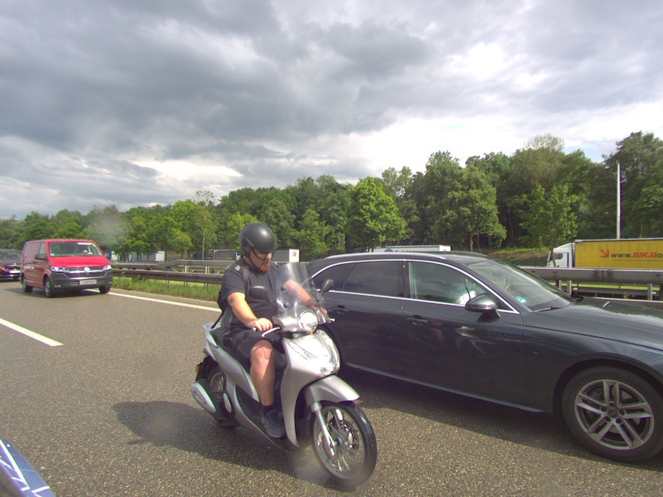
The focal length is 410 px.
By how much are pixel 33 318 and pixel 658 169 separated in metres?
54.8

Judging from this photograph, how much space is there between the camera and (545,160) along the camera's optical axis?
5737cm

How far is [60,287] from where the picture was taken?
13.5 metres

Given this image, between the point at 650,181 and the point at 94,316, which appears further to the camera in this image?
the point at 650,181

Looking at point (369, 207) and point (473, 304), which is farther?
point (369, 207)

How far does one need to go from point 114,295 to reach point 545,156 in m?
58.7

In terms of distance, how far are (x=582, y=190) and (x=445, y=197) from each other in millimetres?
18015

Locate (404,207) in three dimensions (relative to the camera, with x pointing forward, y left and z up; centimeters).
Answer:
(7430, -1322, 715)

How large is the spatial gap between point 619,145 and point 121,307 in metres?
57.7

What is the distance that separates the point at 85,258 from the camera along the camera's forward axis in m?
14.5

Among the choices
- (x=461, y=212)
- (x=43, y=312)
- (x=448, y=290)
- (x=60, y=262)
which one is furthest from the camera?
(x=461, y=212)

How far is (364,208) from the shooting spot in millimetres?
44087

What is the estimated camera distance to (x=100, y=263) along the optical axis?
14584mm

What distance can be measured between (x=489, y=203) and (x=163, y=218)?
182 ft

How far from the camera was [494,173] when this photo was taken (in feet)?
225

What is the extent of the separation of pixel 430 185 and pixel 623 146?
3042cm

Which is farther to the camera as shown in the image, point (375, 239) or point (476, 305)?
point (375, 239)

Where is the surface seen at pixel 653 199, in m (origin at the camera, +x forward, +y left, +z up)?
(42.48, -33.36, 4.94)

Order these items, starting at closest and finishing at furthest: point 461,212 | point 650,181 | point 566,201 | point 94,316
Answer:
point 94,316 < point 566,201 < point 650,181 < point 461,212

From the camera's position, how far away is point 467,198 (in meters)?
56.1

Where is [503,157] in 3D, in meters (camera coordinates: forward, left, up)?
(70.06, -29.21, 15.06)

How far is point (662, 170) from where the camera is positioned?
4297cm

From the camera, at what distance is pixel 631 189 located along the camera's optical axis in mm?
47326
